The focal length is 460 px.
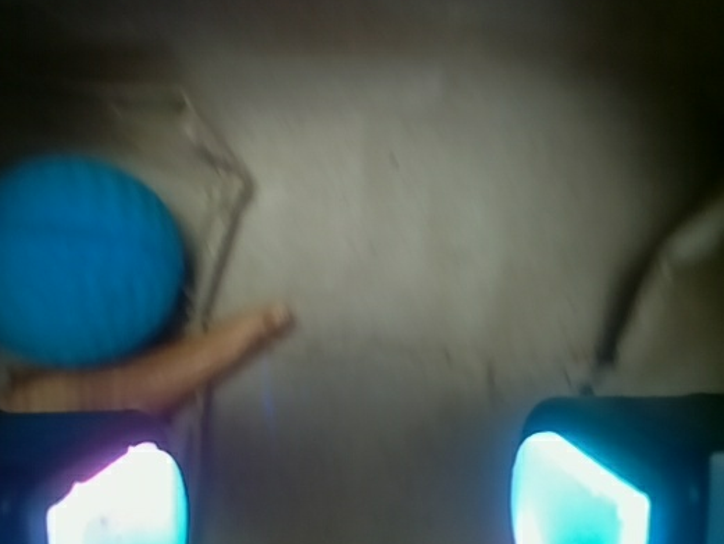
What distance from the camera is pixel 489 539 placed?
0.407 feet

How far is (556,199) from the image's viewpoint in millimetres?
127

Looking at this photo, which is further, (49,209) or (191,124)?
(191,124)

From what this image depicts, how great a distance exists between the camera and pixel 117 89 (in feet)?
0.359

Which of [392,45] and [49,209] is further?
[392,45]

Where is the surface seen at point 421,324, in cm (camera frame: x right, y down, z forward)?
(1.6, 1.4, 12.3)

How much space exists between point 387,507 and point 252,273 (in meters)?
0.072

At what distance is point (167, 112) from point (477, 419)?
4.50 inches

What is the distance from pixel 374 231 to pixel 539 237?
0.045 meters

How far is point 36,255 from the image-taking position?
76 millimetres

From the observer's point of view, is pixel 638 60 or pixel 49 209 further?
pixel 638 60

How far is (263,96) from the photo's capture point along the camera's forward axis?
0.377 ft

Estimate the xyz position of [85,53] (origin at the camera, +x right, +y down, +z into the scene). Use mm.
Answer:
(-67, -54, 105)

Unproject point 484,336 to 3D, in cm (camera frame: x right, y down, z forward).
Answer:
(3.3, 1.7, 12.5)

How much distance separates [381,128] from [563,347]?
7.7 centimetres

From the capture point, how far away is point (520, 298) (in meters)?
0.126

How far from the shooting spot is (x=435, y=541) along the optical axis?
0.122 metres

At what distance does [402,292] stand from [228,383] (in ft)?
0.167

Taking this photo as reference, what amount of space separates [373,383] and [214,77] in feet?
0.289

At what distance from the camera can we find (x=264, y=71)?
0.372ft

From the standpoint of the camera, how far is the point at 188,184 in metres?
0.114
